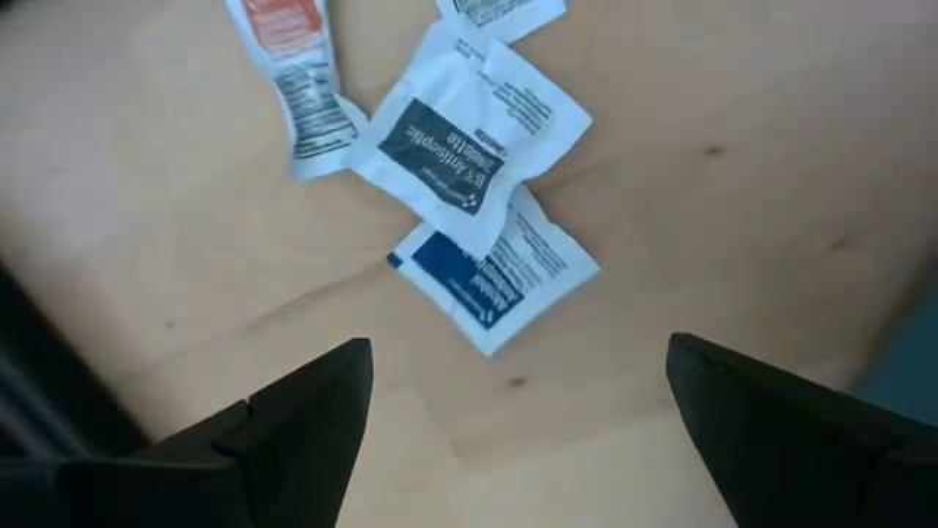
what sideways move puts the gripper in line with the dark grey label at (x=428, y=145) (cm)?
2.4 centimeters left
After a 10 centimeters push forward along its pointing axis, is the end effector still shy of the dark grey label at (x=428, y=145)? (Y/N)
N
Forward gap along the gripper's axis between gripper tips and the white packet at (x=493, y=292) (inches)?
1.9 inches
